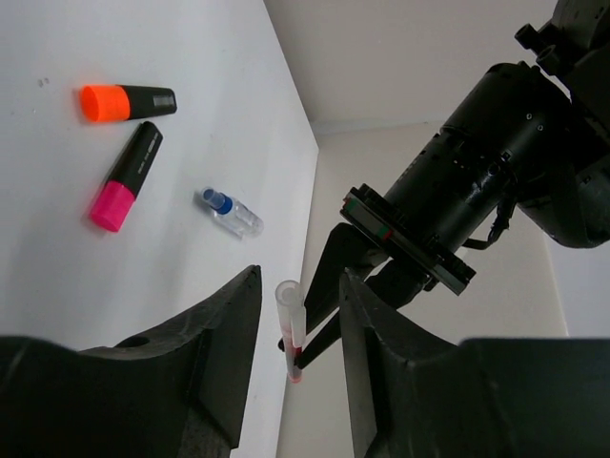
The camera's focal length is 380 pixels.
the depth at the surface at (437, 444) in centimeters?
4.1 cm
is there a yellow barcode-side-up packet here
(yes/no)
No
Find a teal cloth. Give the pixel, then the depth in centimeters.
Not in this picture
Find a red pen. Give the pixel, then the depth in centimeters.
(291, 334), 18.5 cm
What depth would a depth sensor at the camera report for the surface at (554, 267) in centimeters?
68.8 cm
